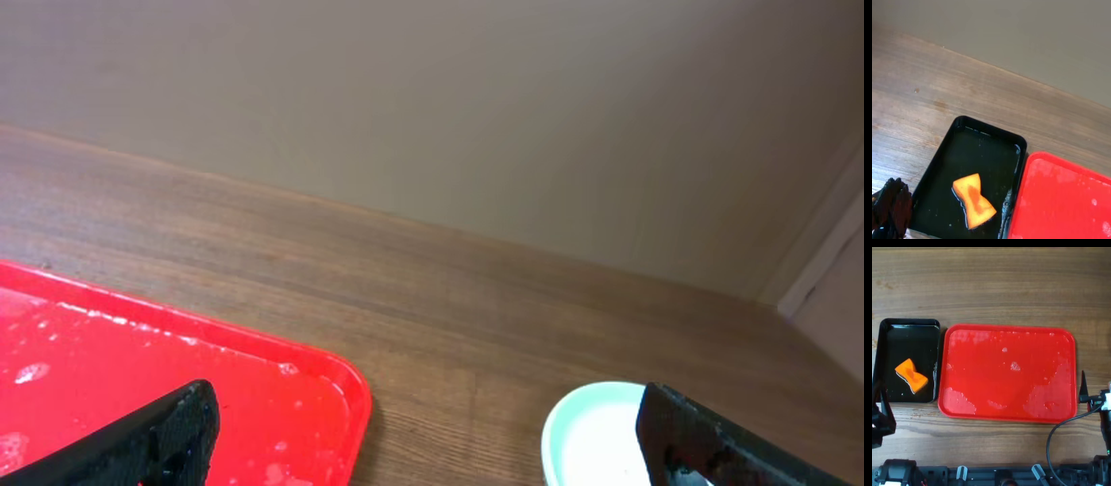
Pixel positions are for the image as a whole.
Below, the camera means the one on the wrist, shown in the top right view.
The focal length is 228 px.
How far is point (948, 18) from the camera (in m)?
0.698
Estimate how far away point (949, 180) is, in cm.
47.6
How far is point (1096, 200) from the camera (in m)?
0.556
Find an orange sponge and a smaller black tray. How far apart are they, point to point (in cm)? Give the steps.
Orange sponge: pixel (973, 201), depth ≈ 43.4 cm
Smaller black tray: pixel (938, 176), depth ≈ 47.6 cm
Offset across the image ≈ 9.1 cm
Depth offset = 47.6 - 43.4 = 4.2 cm
Straight-line distance = √(offset across the image² + depth offset²) = √(9.1² + 4.2²) = 10.0 cm
